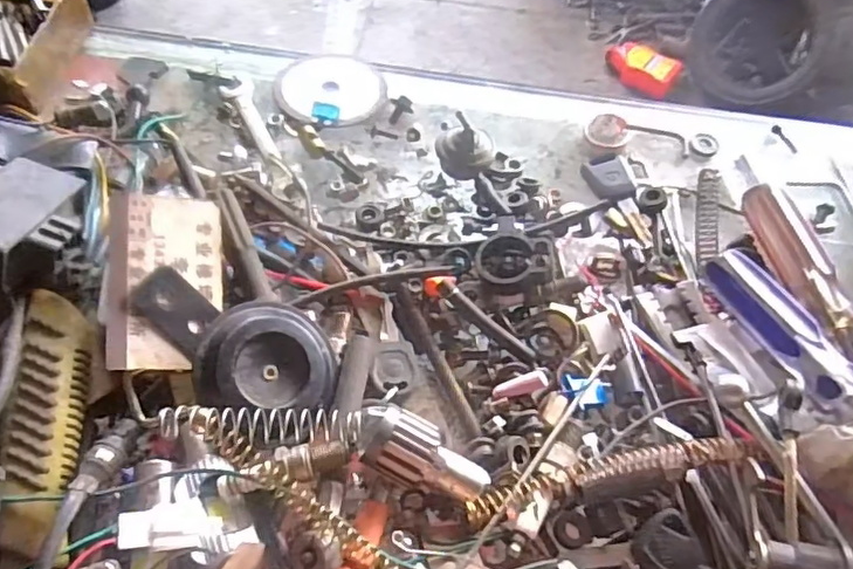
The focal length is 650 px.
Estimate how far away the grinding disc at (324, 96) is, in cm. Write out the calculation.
Edge pixels: (274, 91), (387, 91)
Real span: about 7.8 cm
Span in the image = 387 - 274 = 113 px
Depth = focal length * real span / span in the image = 650 * 7.8 / 113 = 44.9 cm
